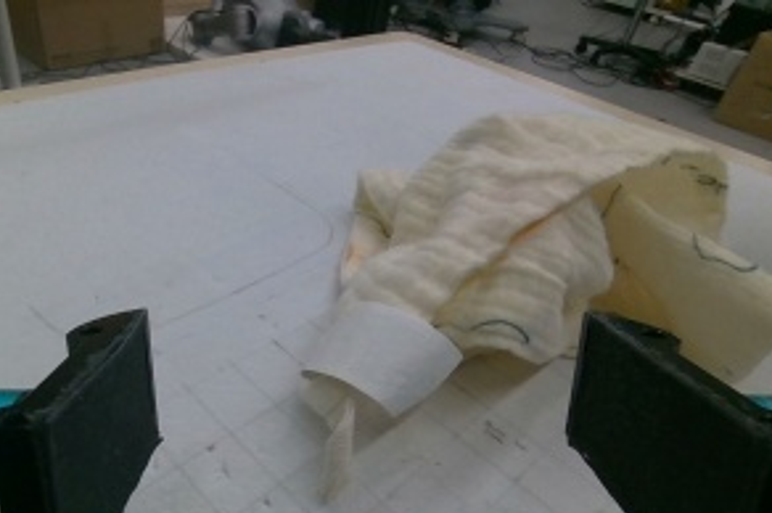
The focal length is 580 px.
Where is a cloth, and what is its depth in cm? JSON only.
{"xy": [553, 218], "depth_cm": 19.1}
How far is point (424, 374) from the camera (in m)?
0.174
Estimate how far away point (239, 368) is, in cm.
20.7
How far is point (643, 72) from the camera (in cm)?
298.2
